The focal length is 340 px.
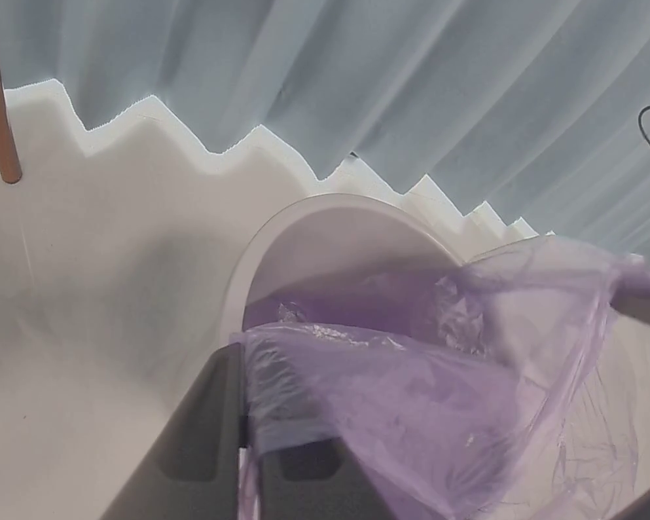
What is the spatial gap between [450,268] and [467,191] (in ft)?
1.89

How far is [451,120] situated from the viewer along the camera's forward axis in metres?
0.54

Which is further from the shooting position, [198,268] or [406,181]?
[406,181]

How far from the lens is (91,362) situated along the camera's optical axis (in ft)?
0.99

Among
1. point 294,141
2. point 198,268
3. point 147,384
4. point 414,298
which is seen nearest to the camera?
point 414,298

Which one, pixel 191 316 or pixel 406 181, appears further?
pixel 406 181

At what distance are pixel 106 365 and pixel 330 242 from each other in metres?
0.27

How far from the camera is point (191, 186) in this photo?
0.47 m

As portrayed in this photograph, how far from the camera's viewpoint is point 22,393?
0.25 metres

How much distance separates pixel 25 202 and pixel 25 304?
0.455ft

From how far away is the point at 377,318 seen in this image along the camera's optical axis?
0.810ft

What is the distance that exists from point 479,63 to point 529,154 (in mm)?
281

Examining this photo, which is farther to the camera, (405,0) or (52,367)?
(405,0)

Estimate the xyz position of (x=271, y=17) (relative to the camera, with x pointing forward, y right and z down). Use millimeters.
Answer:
(313, -49, -269)

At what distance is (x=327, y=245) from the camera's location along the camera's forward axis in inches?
8.91

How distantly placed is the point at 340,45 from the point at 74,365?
0.52 metres

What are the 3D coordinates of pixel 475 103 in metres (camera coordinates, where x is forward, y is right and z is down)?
(0.505, 0.255, -0.236)

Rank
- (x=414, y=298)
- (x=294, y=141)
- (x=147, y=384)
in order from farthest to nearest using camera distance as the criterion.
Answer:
(x=294, y=141) → (x=147, y=384) → (x=414, y=298)

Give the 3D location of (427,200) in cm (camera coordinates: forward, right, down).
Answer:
(78.5, 23.8, -12.9)

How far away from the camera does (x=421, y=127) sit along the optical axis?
56.5 cm

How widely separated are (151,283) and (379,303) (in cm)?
27.4

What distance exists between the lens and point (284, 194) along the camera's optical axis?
1.853 ft

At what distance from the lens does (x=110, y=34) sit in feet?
0.92
